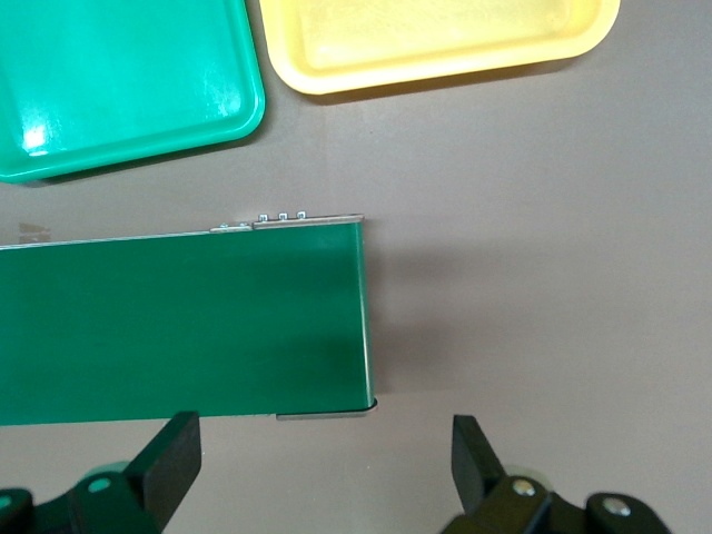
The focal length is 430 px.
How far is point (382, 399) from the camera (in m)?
0.42
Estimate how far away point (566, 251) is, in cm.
38.3
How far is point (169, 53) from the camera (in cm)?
35.8
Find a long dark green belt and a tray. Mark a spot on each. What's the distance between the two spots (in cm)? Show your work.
Long dark green belt: pixel (240, 319), depth ≈ 33.3 cm
Tray: pixel (329, 47), depth ≈ 35.3 cm
Difference across the image ≈ 23.2 cm
Depth difference = 35.3 - 33.3 = 2.0 cm
Straight-line distance = √(difference across the image² + depth difference²) = √(23.2² + 2.0²) = 23.3 cm
